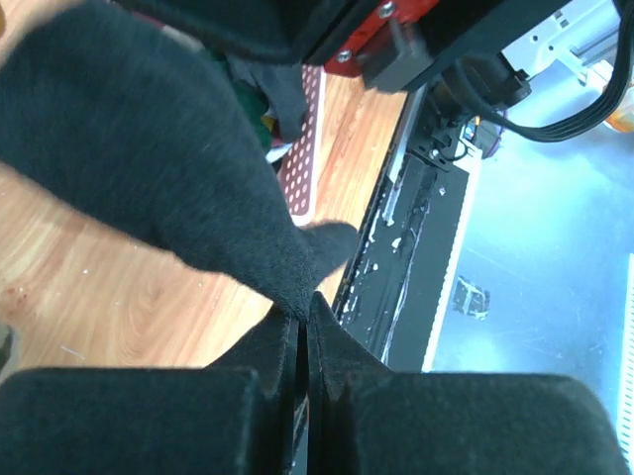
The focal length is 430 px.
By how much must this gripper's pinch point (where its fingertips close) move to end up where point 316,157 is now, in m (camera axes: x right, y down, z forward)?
(0.003, -0.096, 0.259)

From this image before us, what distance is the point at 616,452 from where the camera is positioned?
31mm

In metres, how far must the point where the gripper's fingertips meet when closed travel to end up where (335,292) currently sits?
0.333

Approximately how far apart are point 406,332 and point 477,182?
9.86 inches

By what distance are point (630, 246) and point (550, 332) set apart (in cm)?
26.8

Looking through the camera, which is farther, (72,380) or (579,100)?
(579,100)

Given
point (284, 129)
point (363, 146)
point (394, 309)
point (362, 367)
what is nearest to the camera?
point (362, 367)

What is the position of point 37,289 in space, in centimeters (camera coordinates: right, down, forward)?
(-24.1, 4.5, 35.9)

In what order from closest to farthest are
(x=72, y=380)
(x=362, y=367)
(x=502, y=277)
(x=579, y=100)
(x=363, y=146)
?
1. (x=72, y=380)
2. (x=362, y=367)
3. (x=363, y=146)
4. (x=502, y=277)
5. (x=579, y=100)

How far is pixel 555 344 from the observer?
1.976 feet

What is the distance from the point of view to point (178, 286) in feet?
1.344

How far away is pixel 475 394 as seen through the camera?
0.109ft

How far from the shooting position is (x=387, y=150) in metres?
0.557

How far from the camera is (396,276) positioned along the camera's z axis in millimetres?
516

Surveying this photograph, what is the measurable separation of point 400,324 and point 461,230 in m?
0.163

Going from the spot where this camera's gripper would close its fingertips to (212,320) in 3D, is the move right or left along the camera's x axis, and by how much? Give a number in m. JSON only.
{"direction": "left", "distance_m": 0.099}

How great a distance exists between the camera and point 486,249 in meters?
0.587

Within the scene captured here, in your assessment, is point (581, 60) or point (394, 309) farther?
point (581, 60)

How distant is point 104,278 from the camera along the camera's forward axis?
0.383 m

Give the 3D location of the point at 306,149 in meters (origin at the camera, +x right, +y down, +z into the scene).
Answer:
(-0.011, -0.086, 0.424)

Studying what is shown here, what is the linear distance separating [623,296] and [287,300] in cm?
76.9

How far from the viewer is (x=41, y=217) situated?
373 millimetres

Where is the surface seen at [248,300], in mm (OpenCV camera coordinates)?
(-71, 64, 435)

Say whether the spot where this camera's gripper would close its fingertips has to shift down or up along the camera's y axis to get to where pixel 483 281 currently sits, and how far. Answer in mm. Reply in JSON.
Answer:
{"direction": "down", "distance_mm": 39}

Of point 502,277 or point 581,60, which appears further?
point 581,60

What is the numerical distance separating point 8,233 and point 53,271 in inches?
1.95

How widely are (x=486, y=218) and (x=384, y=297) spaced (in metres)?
0.210
